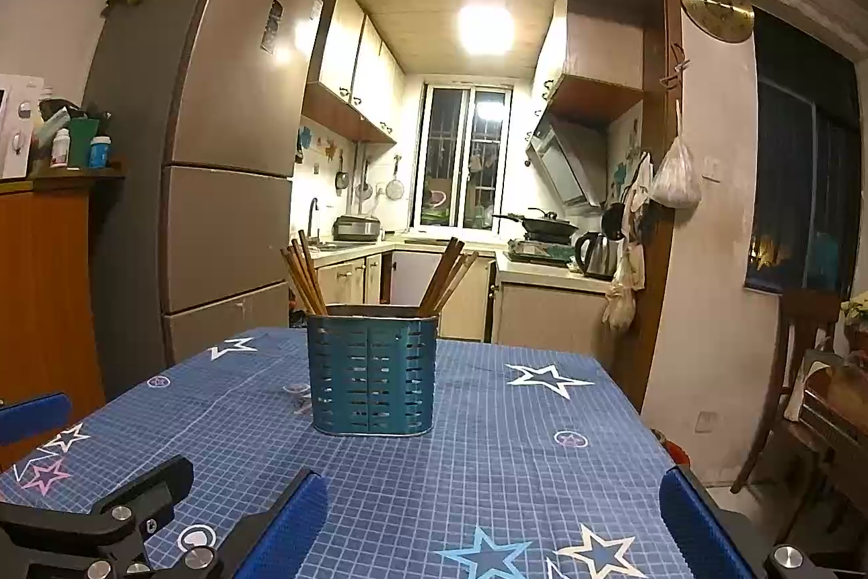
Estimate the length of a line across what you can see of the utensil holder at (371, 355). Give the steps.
Physical span ≈ 14.3 cm
Edge pixels: (309, 369), (434, 371)
Apparent span = sqrt((434 - 309)^2 + (371 - 369)^2) = 125 px
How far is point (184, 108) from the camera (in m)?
0.625
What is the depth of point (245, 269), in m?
1.020
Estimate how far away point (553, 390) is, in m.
0.653
